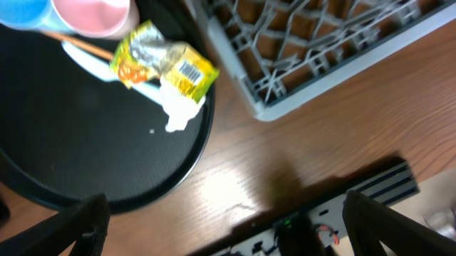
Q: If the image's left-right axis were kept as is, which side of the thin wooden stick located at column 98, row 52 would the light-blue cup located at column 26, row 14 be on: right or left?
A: left
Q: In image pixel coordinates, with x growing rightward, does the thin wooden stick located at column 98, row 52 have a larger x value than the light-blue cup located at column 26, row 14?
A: yes
